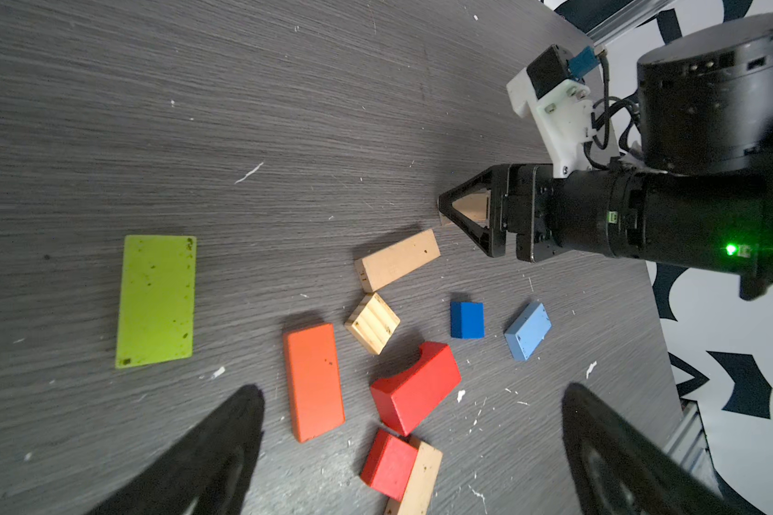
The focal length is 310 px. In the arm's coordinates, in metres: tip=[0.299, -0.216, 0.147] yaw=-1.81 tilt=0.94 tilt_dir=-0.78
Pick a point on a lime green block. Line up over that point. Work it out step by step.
Lime green block: pixel (156, 307)
Going straight down, the gripper lands at: (292, 368)
Error right in the picture ≈ -0.071 m
Error up in the picture ≈ 0.031 m
Picture right, in the arm's axes = (cos(yaw), sin(yaw)) = (cos(-1.81), sin(-1.81)) = (-0.237, -0.972)
Picture up, in the arm's axes = (-sin(yaw), cos(yaw)) = (0.972, -0.237)
Move = error right · picture right + error up · picture up = -0.071 · (-0.237, -0.972) + 0.031 · (0.972, -0.237) = (0.047, 0.062) m
Goal = tip + move = (0.299, -0.216) + (0.047, 0.062) = (0.346, -0.154) m
Distance to move = √(0.047² + 0.062²) = 0.078 m
Lined up before moving (within 0.02 m)? 0.078 ≥ 0.02, so no
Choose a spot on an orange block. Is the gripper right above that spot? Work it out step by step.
Orange block: pixel (310, 346)
Going straight down, the gripper lands at: (292, 368)
Error right in the picture ≈ 0.010 m
Error up in the picture ≈ 0.012 m
Picture right, in the arm's axes = (cos(yaw), sin(yaw)) = (cos(-1.81), sin(-1.81)) = (-0.237, -0.972)
Picture up, in the arm's axes = (-sin(yaw), cos(yaw)) = (0.972, -0.237)
Move = error right · picture right + error up · picture up = 0.010 · (-0.237, -0.972) + 0.012 · (0.972, -0.237) = (0.009, -0.013) m
Goal = tip + move = (0.299, -0.216) + (0.009, -0.013) = (0.308, -0.229) m
Distance to move = √(0.009² + (-0.013)²) = 0.016 m
Lined up (within 0.02 m)? 0.016 < 0.02, so yes
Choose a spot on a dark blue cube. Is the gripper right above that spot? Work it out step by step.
Dark blue cube: pixel (466, 313)
Going straight down, the gripper lands at: (292, 368)
Error right in the picture ≈ 0.150 m
Error up in the picture ≈ 0.032 m
Picture right, in the arm's axes = (cos(yaw), sin(yaw)) = (cos(-1.81), sin(-1.81)) = (-0.237, -0.972)
Picture up, in the arm's axes = (-sin(yaw), cos(yaw)) = (0.972, -0.237)
Move = error right · picture right + error up · picture up = 0.150 · (-0.237, -0.972) + 0.032 · (0.972, -0.237) = (-0.004, -0.153) m
Goal = tip + move = (0.299, -0.216) + (-0.004, -0.153) = (0.295, -0.369) m
Distance to move = √((-0.004)² + (-0.153)²) = 0.153 m
Lined up (within 0.02 m)? 0.153 ≥ 0.02, so no
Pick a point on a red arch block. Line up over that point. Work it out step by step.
Red arch block: pixel (408, 393)
Going straight down, the gripper lands at: (292, 368)
Error right in the picture ≈ 0.076 m
Error up in the picture ≈ -0.020 m
Picture right, in the arm's axes = (cos(yaw), sin(yaw)) = (cos(-1.81), sin(-1.81)) = (-0.237, -0.972)
Picture up, in the arm's axes = (-sin(yaw), cos(yaw)) = (0.972, -0.237)
Move = error right · picture right + error up · picture up = 0.076 · (-0.237, -0.972) + (-0.020) · (0.972, -0.237) = (-0.037, -0.069) m
Goal = tip + move = (0.299, -0.216) + (-0.037, -0.069) = (0.262, -0.285) m
Distance to move = √((-0.037)² + (-0.069)²) = 0.078 m
Lined up before moving (within 0.02 m)? 0.078 ≥ 0.02, so no
